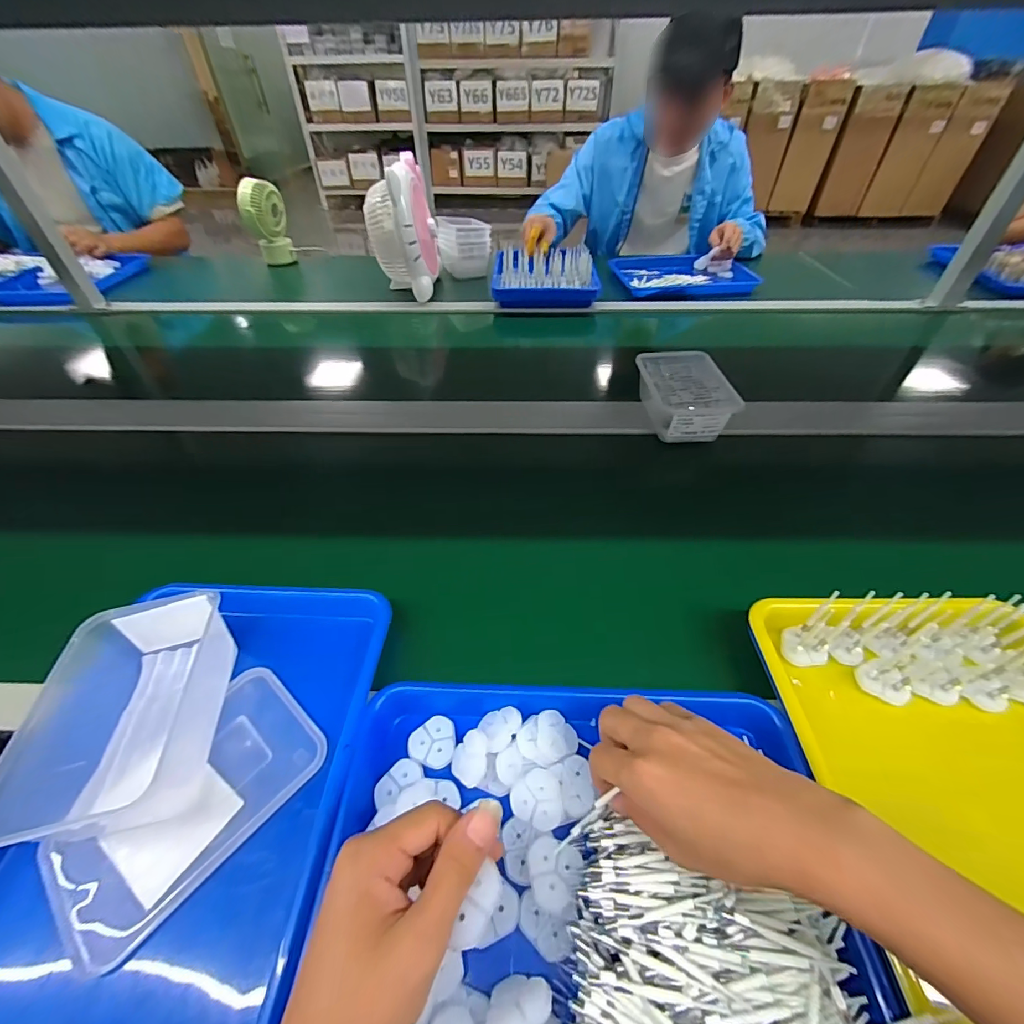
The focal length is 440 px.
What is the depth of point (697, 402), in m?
0.631
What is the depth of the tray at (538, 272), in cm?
104.9
